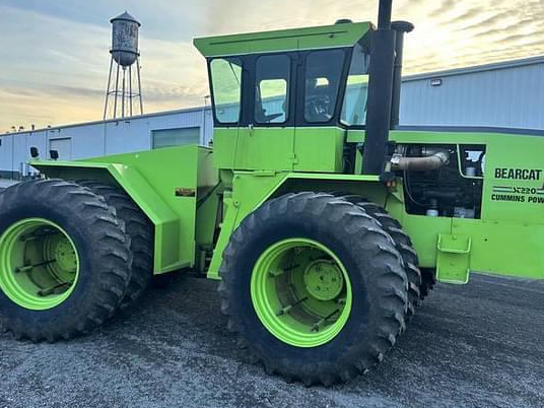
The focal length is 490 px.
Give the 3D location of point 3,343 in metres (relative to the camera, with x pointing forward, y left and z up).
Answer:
(4.49, 2.47, -1.28)

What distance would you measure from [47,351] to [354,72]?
3.81 m

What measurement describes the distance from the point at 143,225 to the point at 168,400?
1.98m

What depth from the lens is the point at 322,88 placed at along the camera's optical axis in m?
4.60

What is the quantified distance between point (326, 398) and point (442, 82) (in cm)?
1512

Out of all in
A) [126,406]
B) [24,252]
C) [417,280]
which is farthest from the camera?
[24,252]

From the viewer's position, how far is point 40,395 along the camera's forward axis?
3526 millimetres

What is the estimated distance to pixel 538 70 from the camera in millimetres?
14923

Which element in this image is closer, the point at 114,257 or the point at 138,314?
the point at 114,257

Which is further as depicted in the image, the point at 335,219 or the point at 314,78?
the point at 314,78

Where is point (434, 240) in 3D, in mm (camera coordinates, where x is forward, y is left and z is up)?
(4332, -1445, -319)

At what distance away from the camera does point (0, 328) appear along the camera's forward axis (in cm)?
485

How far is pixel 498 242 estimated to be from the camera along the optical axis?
417 cm

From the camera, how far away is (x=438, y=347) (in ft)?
15.6

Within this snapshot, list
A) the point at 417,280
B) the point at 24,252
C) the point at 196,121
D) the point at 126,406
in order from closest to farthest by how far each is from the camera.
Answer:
the point at 126,406 → the point at 417,280 → the point at 24,252 → the point at 196,121

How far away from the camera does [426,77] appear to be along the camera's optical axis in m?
16.9

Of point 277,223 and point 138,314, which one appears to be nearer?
point 277,223

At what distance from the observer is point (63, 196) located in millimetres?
4589

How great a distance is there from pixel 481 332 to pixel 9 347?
187 inches

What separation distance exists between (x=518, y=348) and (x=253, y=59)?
388 cm

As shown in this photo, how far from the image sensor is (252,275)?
13.3 ft

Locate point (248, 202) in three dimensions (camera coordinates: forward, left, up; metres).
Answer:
(4.69, 0.23, 0.02)

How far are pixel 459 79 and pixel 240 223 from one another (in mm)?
14176
